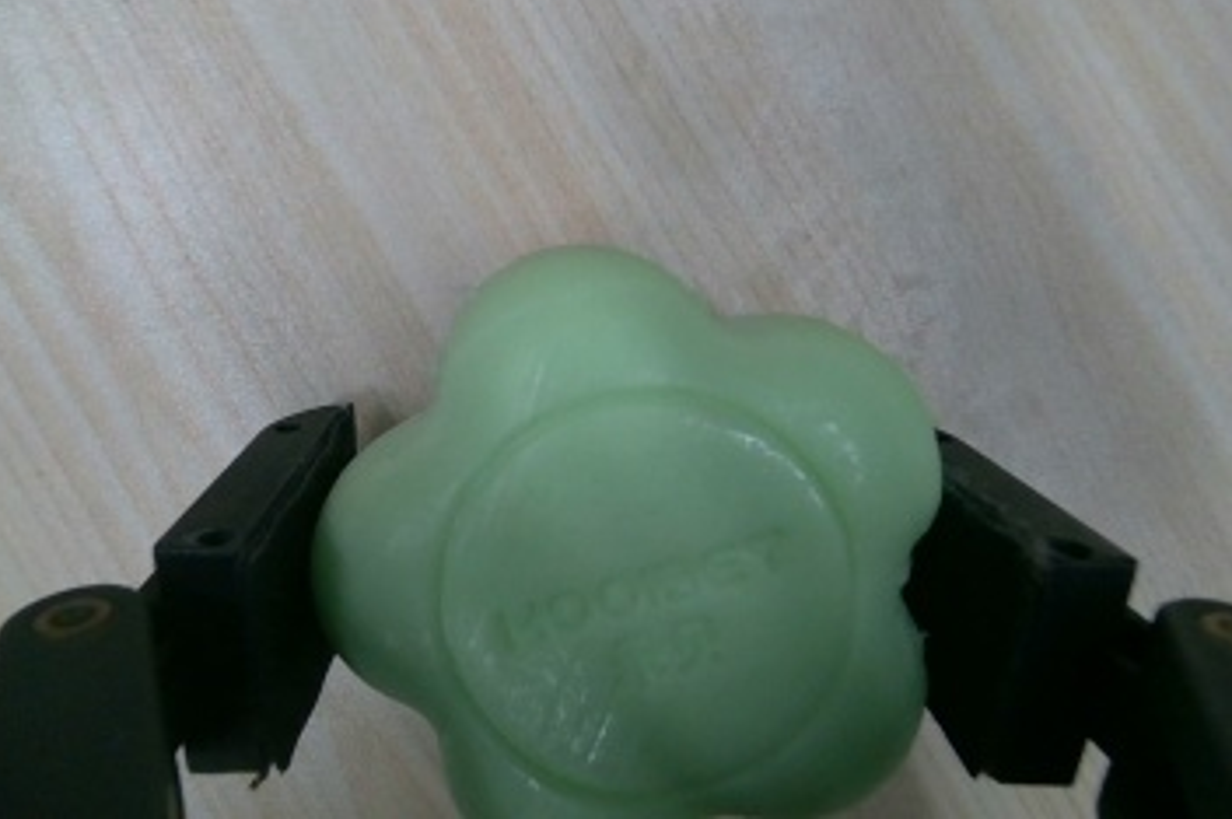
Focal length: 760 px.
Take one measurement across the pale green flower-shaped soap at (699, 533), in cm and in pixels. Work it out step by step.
Physical span ≈ 5.7 cm
Edge pixels: (320, 533), (918, 533)
Span in the image = 918 - 320 = 598 px
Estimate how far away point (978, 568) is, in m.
0.072
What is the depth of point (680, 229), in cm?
10.1
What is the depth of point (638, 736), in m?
0.068
